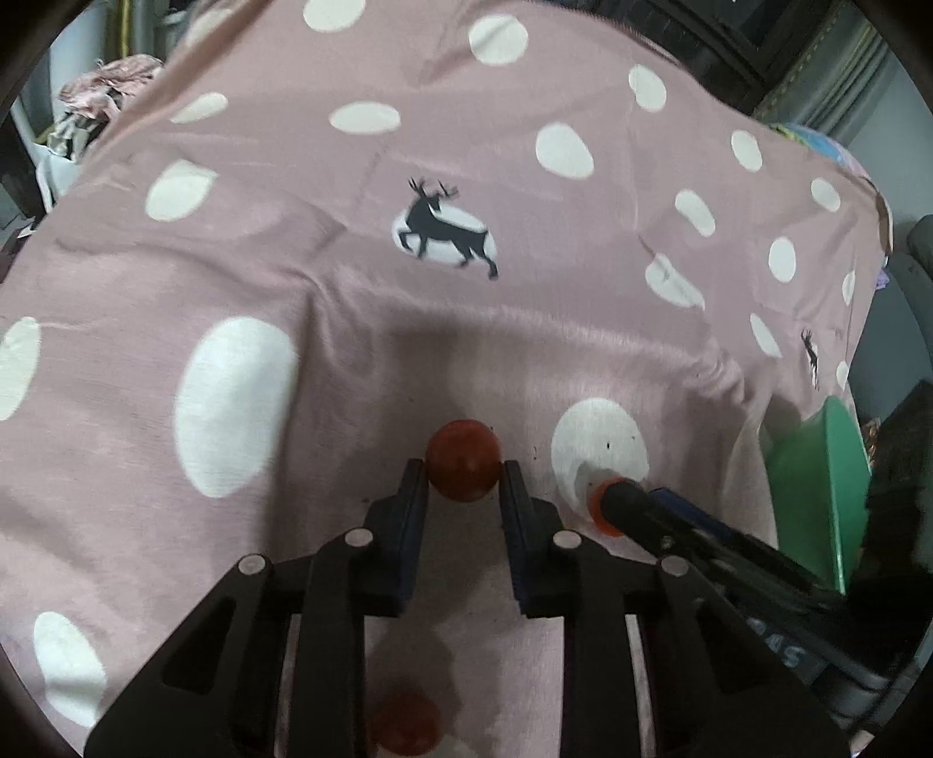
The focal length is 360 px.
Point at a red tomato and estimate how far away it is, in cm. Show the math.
Location: (465, 456)
Edges: (463, 420), (463, 501)
Apparent size = 501 - 420 = 81 px
True size ≈ 2.8 cm
Depth = focal length * true size / apparent size = 360 * 2.8 / 81 = 12.4 cm
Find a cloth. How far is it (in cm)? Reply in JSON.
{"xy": [234, 346], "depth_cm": 11.9}
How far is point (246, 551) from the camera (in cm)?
8.8
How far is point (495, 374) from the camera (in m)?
0.174
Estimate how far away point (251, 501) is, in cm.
9.5
